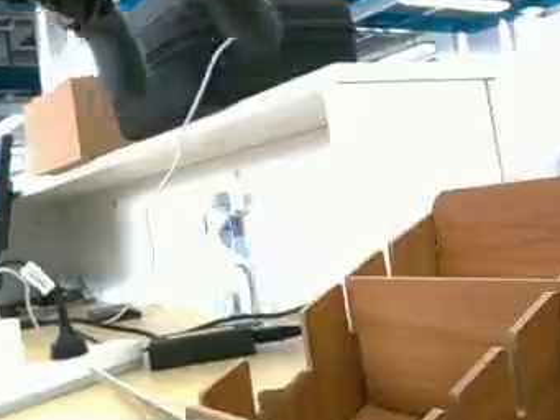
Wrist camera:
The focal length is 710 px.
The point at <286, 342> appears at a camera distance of 0.71 m.
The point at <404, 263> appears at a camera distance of 0.30 m.
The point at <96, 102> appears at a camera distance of 0.95 m.
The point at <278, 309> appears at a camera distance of 0.92 m.
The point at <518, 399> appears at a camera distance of 0.19 m.
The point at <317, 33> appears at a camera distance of 0.72 m.
